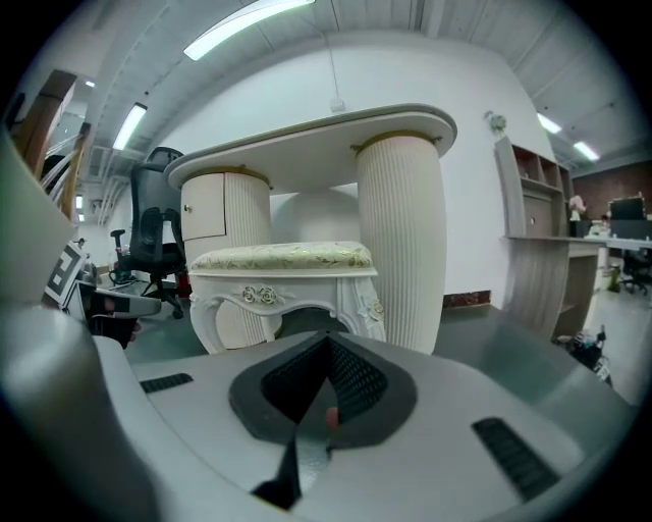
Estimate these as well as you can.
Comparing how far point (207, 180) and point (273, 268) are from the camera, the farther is point (207, 180).
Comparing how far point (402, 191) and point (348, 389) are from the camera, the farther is point (402, 191).
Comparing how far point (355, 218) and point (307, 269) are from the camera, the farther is point (355, 218).
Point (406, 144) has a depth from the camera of 33.3 centimeters.
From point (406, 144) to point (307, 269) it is 42.9 centimeters.
